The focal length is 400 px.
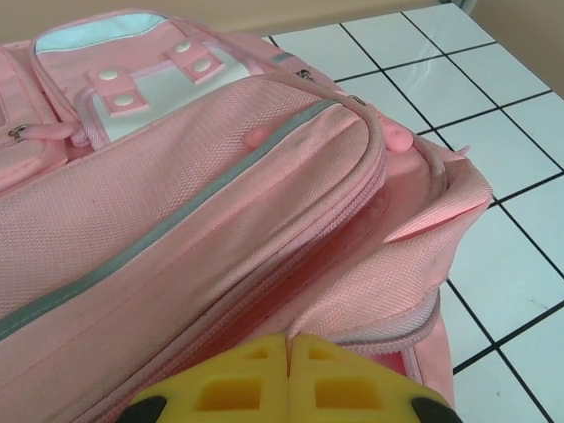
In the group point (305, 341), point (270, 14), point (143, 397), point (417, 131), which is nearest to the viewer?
point (143, 397)

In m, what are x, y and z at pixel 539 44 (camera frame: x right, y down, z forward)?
(0.343, -0.222, 0.519)

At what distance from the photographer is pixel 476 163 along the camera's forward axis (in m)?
0.40

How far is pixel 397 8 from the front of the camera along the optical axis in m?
0.58

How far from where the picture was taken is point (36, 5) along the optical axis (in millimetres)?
369

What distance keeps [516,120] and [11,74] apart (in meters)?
0.49

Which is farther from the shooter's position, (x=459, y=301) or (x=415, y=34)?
(x=415, y=34)

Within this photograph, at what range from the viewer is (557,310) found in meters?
0.32

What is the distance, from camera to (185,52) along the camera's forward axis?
29.3 cm

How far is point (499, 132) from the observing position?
1.396ft

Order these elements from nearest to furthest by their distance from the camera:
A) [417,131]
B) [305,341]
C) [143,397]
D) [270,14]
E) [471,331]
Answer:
[143,397]
[305,341]
[471,331]
[417,131]
[270,14]

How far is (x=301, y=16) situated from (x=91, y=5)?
0.829 feet

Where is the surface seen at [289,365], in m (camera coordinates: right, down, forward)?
(0.001, 0.030, 0.076)

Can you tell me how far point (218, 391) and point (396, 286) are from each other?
0.06m

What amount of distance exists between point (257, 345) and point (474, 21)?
2.195 feet

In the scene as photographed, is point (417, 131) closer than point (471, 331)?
No

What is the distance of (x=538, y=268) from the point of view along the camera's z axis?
0.34 meters

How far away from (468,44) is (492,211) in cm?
26.8

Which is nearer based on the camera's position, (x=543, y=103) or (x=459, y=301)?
(x=459, y=301)

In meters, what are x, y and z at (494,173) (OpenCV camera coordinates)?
(0.212, -0.038, 0.392)

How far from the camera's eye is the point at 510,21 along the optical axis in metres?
0.55

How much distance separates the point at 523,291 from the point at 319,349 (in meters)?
0.31

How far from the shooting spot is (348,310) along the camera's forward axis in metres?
0.10
